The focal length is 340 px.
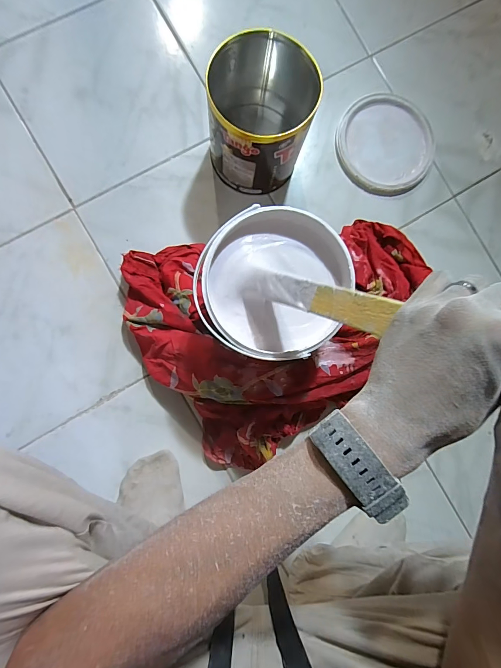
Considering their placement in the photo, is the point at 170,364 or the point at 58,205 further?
the point at 58,205

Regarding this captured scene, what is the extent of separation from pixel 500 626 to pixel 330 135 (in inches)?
26.47

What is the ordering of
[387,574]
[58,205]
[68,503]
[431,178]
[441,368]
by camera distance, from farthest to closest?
[431,178], [58,205], [387,574], [68,503], [441,368]

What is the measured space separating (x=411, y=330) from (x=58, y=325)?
21.09 inches

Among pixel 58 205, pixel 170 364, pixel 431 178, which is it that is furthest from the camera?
pixel 431 178

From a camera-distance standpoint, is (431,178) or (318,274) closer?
(318,274)

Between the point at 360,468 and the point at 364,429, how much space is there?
25 millimetres

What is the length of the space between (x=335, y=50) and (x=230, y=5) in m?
0.208

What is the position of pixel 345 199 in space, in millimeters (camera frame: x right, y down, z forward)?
(170, -241, 611)

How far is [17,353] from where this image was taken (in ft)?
1.779

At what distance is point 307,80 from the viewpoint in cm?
46.3

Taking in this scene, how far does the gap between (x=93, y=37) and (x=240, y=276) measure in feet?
1.781

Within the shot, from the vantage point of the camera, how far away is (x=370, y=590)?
0.410 meters

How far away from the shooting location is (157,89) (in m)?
0.595

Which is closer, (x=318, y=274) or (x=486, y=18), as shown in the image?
(x=318, y=274)

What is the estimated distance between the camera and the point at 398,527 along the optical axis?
56.4 cm

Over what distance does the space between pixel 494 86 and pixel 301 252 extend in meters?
0.612

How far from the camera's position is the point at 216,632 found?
34.0 centimetres

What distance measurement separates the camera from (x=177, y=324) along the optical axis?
19.67 inches

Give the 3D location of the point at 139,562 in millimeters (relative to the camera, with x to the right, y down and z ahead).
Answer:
(-66, 136, 203)

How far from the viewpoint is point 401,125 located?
2.060 ft

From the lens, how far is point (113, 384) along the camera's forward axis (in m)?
0.557

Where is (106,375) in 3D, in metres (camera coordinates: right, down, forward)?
(-0.236, 0.067, 0.557)
